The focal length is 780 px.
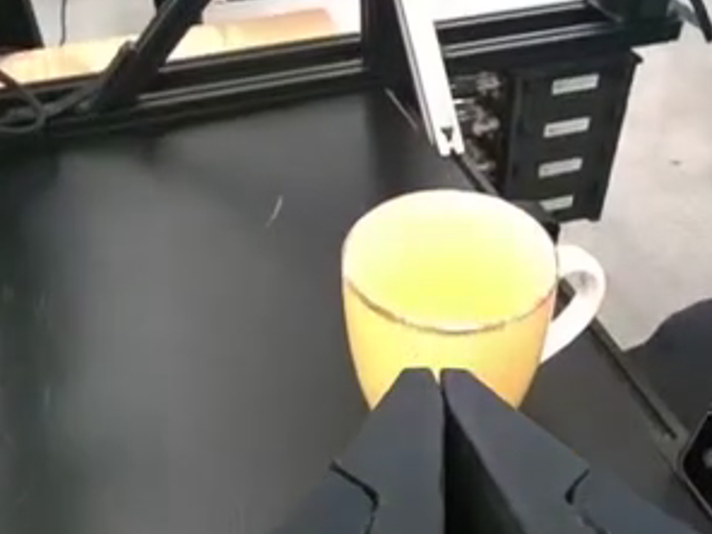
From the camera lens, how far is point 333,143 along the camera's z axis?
23.15 inches

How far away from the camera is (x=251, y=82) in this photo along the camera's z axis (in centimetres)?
63.1

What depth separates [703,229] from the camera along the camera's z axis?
6.608ft

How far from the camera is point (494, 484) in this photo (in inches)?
2.88

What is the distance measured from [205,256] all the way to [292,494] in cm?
18.4

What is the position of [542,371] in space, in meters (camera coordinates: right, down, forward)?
(0.099, 0.055, 0.411)

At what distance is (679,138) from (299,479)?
231.0 cm

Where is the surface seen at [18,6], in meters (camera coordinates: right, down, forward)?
(-0.338, -0.261, 0.783)

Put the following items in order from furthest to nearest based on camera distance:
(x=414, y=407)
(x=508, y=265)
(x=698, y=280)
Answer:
(x=698, y=280) → (x=508, y=265) → (x=414, y=407)

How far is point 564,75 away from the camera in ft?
2.323

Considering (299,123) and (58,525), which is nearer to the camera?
(58,525)

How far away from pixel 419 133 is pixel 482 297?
12.09 inches

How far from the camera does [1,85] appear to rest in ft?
2.078

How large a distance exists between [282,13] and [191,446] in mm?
510

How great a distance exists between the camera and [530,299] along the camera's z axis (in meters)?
0.299

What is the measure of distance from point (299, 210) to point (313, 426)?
182 millimetres

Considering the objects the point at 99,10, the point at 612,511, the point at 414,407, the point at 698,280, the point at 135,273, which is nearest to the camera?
the point at 612,511

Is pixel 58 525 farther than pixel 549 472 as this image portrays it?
Yes

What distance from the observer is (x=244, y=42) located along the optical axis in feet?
2.345

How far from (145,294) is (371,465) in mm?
402

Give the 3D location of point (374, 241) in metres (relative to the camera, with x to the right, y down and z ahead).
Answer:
(0.008, -0.011, 0.327)

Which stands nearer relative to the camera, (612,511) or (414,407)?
(612,511)

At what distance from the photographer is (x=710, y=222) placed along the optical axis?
204.3cm
